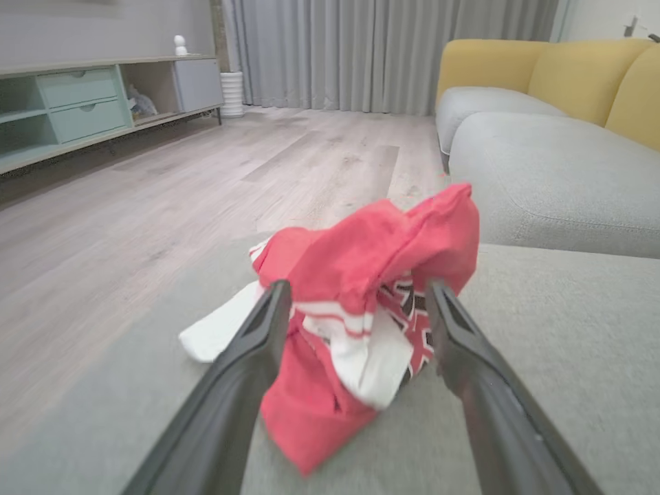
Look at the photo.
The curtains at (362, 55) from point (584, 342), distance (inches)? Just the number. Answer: 141.0
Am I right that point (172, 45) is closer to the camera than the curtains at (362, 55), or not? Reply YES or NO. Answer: YES
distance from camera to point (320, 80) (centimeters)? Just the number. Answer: 345.1
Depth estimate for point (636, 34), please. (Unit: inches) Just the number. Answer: 62.8
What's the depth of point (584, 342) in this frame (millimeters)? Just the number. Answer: 239
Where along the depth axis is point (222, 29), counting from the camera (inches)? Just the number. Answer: 112.3
